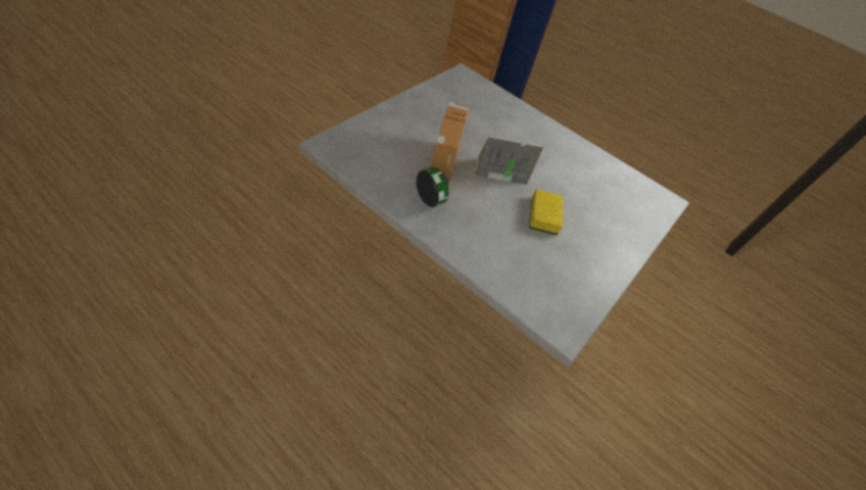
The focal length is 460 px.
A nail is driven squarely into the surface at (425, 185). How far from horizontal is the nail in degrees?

0

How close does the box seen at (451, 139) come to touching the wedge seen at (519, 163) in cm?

5.1

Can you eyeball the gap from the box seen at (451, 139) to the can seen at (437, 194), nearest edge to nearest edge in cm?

0.8

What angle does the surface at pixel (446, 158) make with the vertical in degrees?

0

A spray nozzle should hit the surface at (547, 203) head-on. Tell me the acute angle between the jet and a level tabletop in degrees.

90

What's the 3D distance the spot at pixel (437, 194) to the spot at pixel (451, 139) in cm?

12.6

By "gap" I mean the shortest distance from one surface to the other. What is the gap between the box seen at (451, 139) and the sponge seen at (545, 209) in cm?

19.9

